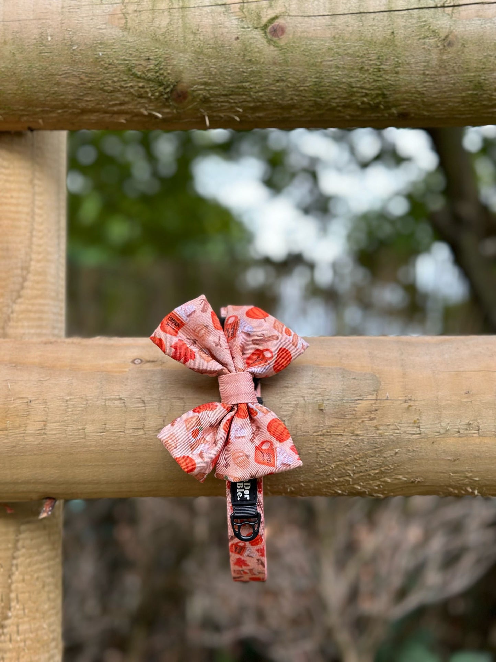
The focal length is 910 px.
How far should the jaws open to grab the fabric bow tie at [239, 406] in mm? A rough figure will do. Answer: Approximately 95 millimetres
